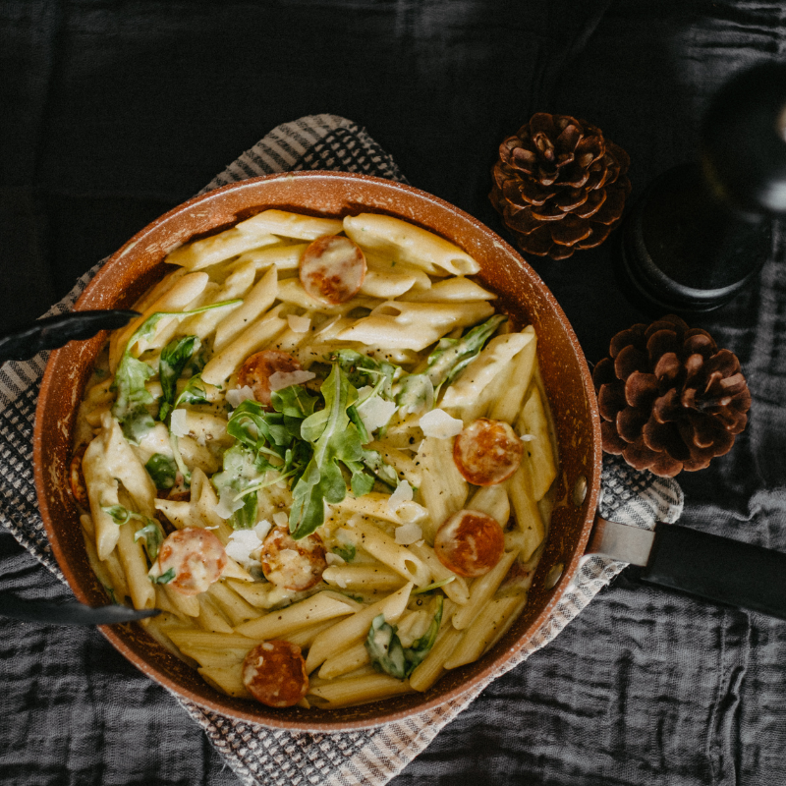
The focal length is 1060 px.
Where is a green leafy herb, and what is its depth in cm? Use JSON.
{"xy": [328, 456], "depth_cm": 48.0}
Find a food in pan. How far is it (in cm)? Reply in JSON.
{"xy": [317, 462], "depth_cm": 47.7}
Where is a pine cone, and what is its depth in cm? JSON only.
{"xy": [669, 398], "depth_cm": 49.8}
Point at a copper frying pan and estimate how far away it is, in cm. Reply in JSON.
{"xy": [329, 203], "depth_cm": 51.5}
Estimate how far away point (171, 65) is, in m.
0.565
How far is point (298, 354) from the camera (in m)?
0.503
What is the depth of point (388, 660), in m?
0.487
